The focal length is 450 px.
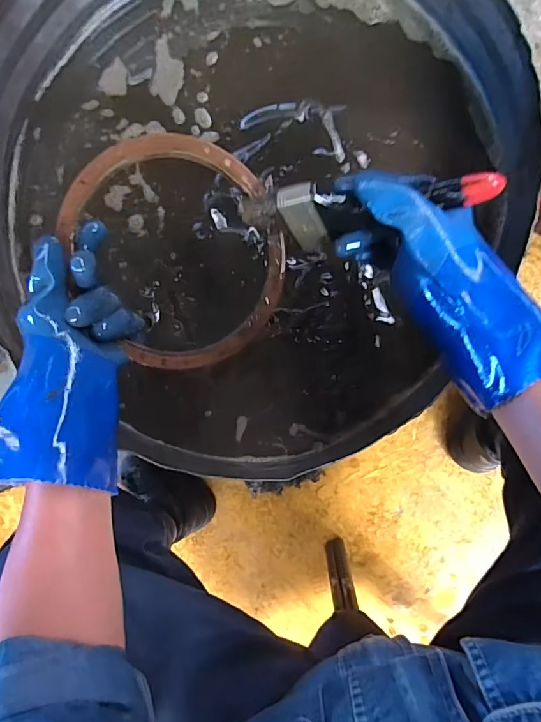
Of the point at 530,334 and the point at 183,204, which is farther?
the point at 183,204

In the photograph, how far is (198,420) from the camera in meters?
0.504

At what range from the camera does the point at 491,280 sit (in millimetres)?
338

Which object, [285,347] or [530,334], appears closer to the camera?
[530,334]

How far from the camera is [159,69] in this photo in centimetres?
54.8

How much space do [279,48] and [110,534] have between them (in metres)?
0.542

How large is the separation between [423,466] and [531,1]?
800 mm

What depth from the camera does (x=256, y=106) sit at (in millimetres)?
542

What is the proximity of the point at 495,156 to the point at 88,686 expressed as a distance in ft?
1.926

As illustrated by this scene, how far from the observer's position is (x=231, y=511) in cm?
80.3

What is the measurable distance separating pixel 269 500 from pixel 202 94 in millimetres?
607

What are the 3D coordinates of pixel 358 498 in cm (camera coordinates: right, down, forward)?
(15.6, 24.8, 78.3)

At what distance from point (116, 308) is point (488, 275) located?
29.6cm

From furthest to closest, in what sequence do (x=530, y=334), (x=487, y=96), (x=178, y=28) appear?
(x=178, y=28) → (x=487, y=96) → (x=530, y=334)

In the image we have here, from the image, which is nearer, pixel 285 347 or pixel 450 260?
pixel 450 260

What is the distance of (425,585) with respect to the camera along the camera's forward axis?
759mm

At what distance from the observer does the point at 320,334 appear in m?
0.499

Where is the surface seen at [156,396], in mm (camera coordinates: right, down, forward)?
(-130, 44, 510)

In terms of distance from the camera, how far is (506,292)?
334 millimetres

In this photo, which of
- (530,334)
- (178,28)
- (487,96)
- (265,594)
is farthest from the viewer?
(265,594)

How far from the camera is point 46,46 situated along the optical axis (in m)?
0.534

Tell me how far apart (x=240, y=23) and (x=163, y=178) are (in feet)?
0.635

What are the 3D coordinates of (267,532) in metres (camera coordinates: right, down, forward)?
(-0.006, 0.315, 0.793)
